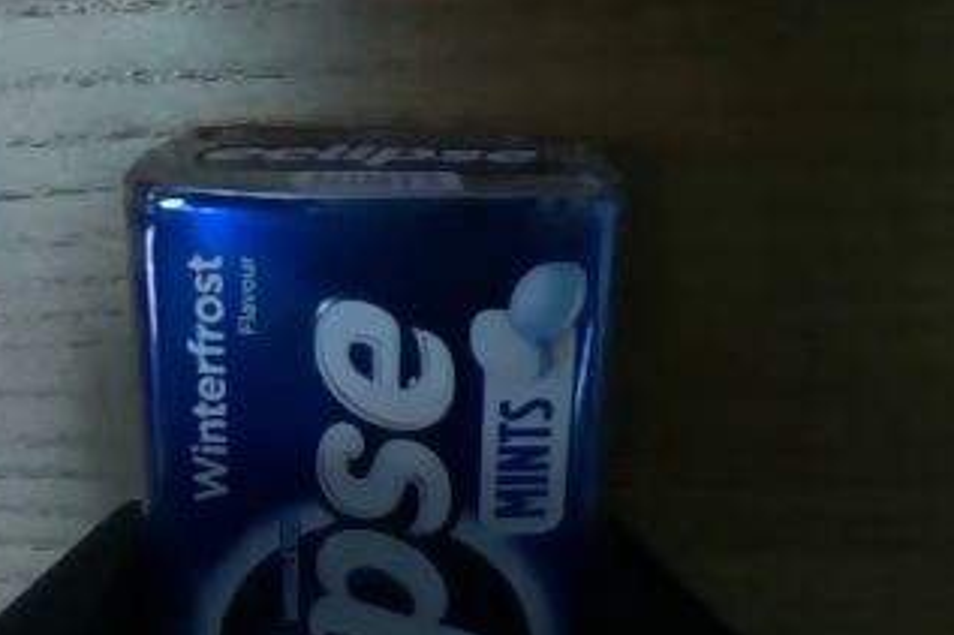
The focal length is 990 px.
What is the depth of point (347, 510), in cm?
8.2
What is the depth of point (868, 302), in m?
0.104
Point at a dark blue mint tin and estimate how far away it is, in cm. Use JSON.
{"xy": [374, 269], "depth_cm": 7.8}
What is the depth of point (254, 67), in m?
0.097
